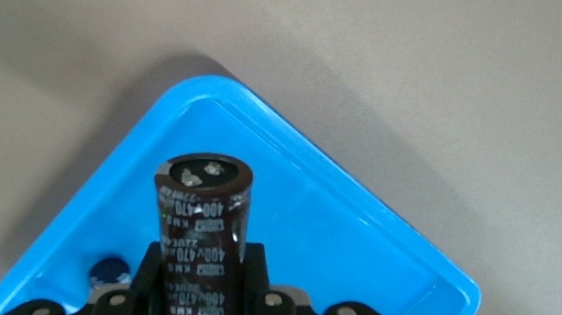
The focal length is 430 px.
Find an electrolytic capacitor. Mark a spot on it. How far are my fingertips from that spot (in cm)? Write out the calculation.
Where the fingertips would meet: pixel (205, 281), depth ≈ 16.4 cm
Electrolytic capacitor: pixel (202, 233), depth ≈ 12.0 cm
Ahead = object depth − fingertip depth = 12.0 − 16.4 = -4.4 cm
Right of the fingertips ≈ 0.2 cm
Down from the fingertips ≈ -3.0 cm
Straight-line distance = √(ahead² + right² + down²) = √((-4.4)² + 0.2² + (-3.0)²) = 5.3 cm
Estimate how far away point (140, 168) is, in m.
0.295
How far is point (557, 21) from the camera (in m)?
0.298
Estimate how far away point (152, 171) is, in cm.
29.7
